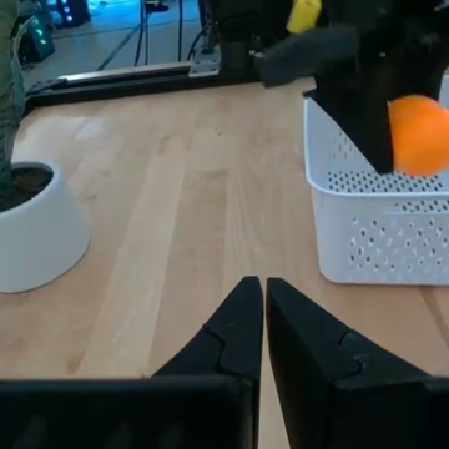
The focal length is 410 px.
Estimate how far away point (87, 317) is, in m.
0.302
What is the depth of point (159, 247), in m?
0.356
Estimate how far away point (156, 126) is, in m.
0.566
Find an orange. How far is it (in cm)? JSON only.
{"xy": [427, 125], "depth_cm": 26.5}
